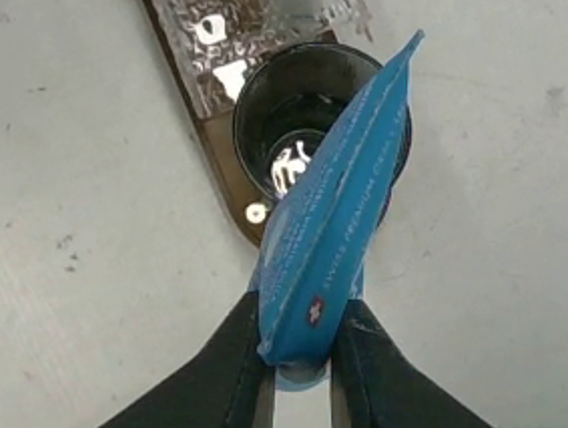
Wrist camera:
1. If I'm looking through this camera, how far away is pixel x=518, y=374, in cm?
48.2
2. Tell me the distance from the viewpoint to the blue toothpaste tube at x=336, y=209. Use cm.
9.8
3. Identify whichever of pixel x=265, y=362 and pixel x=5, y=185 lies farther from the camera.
pixel x=5, y=185
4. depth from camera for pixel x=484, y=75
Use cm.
51.1
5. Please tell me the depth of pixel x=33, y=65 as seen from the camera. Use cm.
50.0
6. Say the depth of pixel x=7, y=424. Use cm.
46.7
